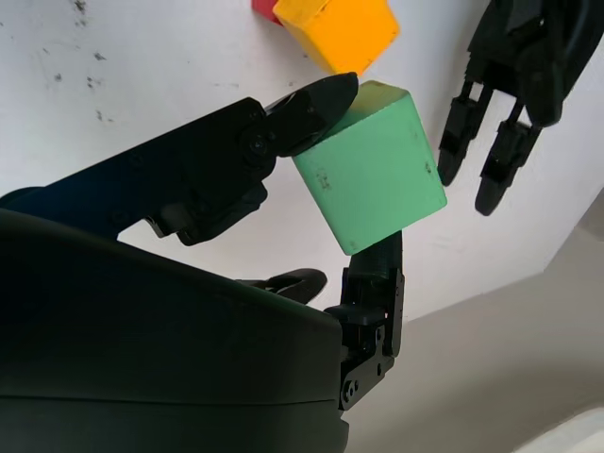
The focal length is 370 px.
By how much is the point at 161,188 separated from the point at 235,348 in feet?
0.12

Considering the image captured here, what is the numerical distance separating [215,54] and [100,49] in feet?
0.26

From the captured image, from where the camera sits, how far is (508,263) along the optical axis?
0.77 meters

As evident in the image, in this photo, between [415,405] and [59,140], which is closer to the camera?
[59,140]

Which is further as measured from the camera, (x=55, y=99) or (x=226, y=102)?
(x=226, y=102)

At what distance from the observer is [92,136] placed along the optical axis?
0.28 m

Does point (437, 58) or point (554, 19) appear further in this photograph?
point (437, 58)

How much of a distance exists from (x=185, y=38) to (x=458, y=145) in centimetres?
22.8

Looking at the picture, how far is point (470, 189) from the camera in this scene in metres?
0.54

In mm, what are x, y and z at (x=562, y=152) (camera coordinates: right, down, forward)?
(394, -117, 573)

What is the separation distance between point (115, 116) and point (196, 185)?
246 mm

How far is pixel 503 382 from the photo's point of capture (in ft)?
2.38

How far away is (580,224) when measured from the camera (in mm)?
789

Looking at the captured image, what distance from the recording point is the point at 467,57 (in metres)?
0.38

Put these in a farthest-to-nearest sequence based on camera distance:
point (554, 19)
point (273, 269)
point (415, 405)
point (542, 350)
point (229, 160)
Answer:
1. point (542, 350)
2. point (415, 405)
3. point (273, 269)
4. point (554, 19)
5. point (229, 160)

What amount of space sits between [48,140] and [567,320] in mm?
995

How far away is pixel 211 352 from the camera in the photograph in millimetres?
64

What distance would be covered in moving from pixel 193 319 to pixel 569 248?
1.04m

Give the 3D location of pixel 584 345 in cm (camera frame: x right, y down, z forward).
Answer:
(60.3, 26.0, 80.7)

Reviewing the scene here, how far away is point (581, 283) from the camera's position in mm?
888

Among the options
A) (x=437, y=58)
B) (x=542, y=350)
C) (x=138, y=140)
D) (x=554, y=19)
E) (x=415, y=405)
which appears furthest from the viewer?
(x=542, y=350)

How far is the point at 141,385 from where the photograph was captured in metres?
0.06

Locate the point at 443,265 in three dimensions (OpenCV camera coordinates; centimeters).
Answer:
(23.6, 6.8, 65.9)
